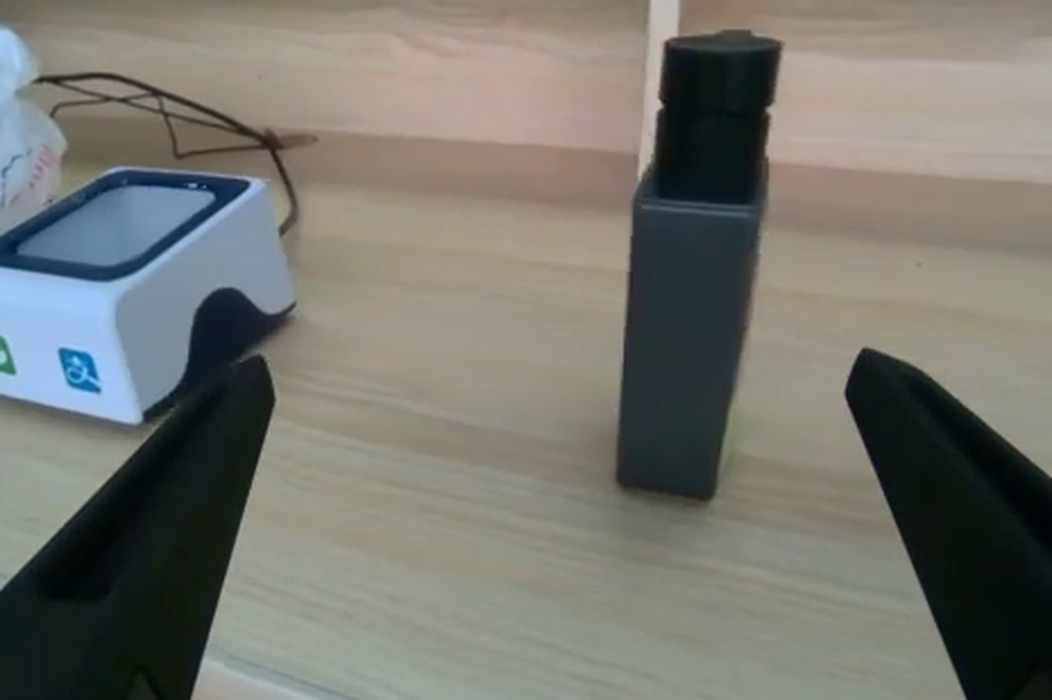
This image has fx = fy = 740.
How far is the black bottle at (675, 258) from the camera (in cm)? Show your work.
True size ≈ 3.3 cm
Edge pixels: (631, 253), (753, 269)
Apparent size = √((753 − 631)² + (269 − 253)²) = 123 px
Depth = focal length × true size / apparent size = 740 × 3.3 / 123 = 19.9 cm
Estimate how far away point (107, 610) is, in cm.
7.4
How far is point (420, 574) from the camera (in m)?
0.24
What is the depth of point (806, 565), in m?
0.23
